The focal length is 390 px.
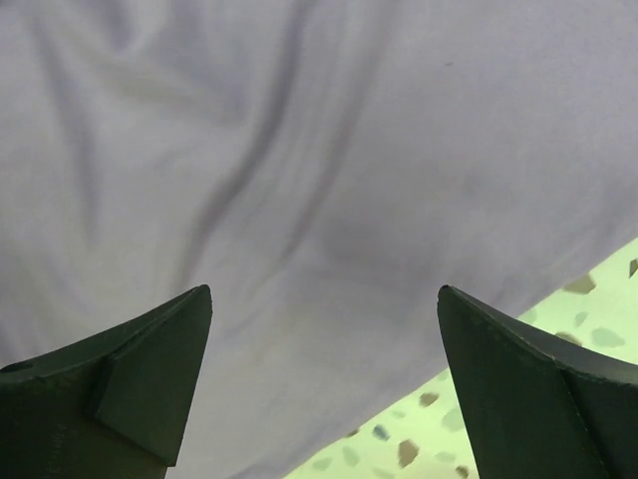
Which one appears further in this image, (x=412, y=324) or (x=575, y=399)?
(x=412, y=324)

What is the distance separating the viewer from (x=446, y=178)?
0.614 feet

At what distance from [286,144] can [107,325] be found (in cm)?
15.9

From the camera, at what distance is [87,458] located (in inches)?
2.88

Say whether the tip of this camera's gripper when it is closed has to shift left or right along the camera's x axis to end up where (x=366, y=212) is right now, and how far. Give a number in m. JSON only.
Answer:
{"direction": "right", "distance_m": 0.021}

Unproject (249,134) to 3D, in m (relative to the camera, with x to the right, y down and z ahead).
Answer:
(-0.038, -0.055, 0.193)

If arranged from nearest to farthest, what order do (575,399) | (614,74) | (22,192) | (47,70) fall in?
(575,399), (614,74), (47,70), (22,192)

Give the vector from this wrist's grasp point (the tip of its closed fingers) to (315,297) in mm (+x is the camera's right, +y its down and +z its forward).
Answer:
(-5, 11, 66)

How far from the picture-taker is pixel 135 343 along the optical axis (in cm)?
9.0

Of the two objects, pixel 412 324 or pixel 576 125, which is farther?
pixel 412 324

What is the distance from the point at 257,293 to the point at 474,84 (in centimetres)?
15.1

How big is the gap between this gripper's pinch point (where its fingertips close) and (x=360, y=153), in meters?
0.076

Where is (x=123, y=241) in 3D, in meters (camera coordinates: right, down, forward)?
(-0.115, -0.002, 0.220)

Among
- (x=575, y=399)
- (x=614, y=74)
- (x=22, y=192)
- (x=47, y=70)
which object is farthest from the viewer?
(x=22, y=192)

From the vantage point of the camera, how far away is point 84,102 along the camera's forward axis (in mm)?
199

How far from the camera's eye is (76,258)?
0.228 metres

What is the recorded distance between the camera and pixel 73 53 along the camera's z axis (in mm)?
192

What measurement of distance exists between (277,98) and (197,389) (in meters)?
0.180

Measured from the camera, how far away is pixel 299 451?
0.250 m

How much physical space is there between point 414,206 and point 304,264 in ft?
0.212

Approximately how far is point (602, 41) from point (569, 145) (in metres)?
0.043

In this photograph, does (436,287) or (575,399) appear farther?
(436,287)

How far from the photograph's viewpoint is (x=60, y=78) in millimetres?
197

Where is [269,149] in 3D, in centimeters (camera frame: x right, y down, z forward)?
(-2.8, -4.8, 19.4)

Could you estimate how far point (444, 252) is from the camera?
0.199m

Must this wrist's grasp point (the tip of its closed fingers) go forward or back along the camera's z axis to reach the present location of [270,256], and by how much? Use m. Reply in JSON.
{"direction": "forward", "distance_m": 0.062}

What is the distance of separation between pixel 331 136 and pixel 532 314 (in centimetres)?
13.8
